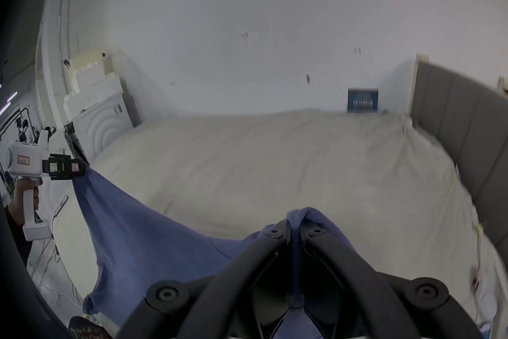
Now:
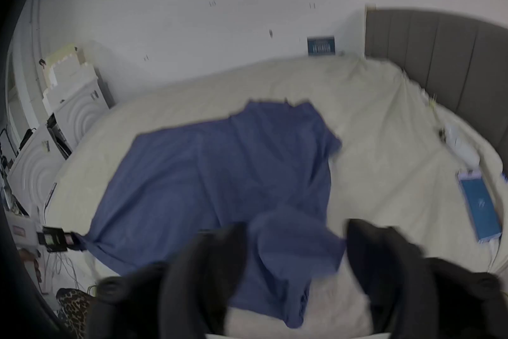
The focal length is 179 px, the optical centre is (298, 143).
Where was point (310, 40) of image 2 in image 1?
[351, 91]
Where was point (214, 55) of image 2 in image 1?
[243, 95]
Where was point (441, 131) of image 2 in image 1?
[476, 279]
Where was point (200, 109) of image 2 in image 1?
[215, 184]
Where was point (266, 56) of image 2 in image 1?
[300, 104]
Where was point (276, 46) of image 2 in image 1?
[312, 95]
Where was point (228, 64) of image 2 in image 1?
[257, 106]
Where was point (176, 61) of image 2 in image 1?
[203, 94]
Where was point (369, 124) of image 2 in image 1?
[405, 266]
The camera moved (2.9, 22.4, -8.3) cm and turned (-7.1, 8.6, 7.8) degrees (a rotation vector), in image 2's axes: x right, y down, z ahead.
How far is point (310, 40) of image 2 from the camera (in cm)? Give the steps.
In image 1: (351, 91)
Lens distortion: too large to triangulate
Depth: about 102.4 cm
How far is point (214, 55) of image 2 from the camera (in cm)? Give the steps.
In image 1: (243, 95)
Lens distortion: too large to triangulate
Depth: about 102.1 cm
